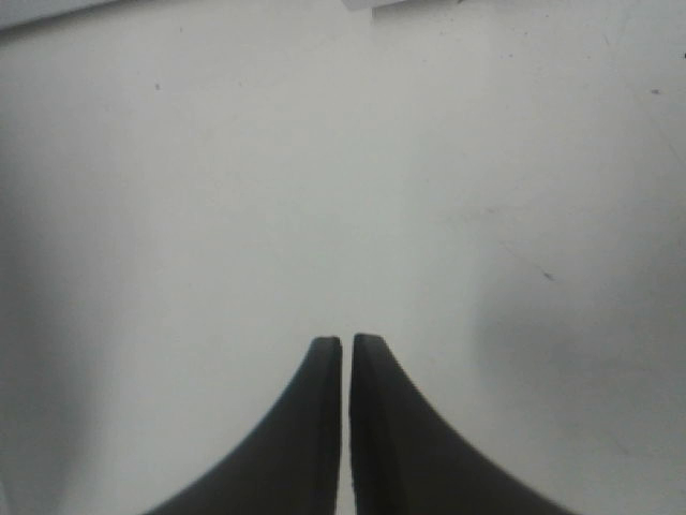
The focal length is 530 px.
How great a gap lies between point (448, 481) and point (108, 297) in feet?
0.789

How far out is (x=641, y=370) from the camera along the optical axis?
185 mm

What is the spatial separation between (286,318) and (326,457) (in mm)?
161

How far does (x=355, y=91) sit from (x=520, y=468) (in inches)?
6.48

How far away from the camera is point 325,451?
0.244ft

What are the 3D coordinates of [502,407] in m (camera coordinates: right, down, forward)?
(0.058, 0.063, 0.198)

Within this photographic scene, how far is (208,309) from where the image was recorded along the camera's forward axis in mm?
247

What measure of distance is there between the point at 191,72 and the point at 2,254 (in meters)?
0.147

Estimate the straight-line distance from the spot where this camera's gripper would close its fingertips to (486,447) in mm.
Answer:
104

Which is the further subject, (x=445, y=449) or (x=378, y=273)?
(x=378, y=273)

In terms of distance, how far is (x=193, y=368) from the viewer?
0.245 metres

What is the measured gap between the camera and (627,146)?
0.645 feet

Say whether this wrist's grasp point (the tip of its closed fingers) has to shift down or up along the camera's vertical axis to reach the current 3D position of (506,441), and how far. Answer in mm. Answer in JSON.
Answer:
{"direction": "down", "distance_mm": 43}

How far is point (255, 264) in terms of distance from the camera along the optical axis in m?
0.242

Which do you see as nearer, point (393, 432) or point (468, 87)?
point (393, 432)

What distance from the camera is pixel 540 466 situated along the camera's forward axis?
191 millimetres

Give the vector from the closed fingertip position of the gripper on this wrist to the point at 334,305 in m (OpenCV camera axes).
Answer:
(-0.004, -0.002, 0.105)

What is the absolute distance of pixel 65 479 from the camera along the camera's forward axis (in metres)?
0.260

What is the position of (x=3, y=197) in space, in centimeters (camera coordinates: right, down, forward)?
(-19.2, -2.2, 30.5)

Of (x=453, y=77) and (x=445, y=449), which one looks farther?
(x=453, y=77)

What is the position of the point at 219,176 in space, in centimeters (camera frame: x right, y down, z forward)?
(-5.9, -2.9, 25.6)

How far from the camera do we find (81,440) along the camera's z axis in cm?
26.0

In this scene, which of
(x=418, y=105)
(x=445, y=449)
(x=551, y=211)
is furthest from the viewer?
(x=418, y=105)

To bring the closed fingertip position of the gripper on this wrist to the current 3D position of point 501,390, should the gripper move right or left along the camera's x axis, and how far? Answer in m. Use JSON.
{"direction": "right", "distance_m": 0.058}

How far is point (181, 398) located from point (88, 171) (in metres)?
0.132

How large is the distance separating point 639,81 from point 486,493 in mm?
186

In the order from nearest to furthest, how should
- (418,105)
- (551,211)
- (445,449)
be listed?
(445,449)
(551,211)
(418,105)
